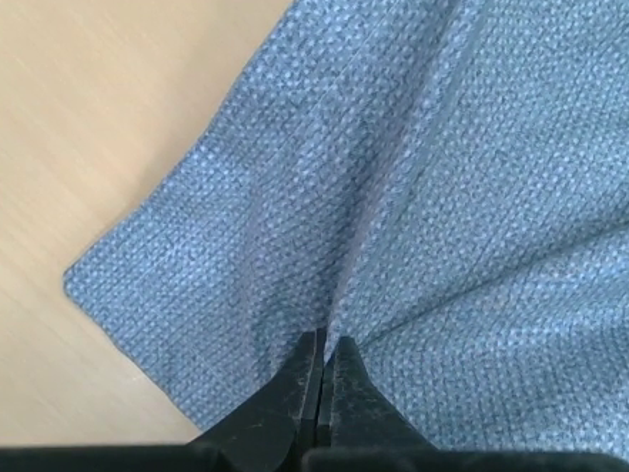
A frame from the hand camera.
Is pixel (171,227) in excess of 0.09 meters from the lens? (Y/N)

Y.

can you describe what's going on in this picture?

a blue textured cloth lies rumpled on a pale, wood-like surface, with one corner spread out toward the left. dark gripper fingers come in from the bottom and seem to be pinching a fold of the fabric.

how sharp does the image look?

a bit soft and grainy

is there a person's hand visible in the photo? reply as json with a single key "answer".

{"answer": "no"}

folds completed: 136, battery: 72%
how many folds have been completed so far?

136 folds

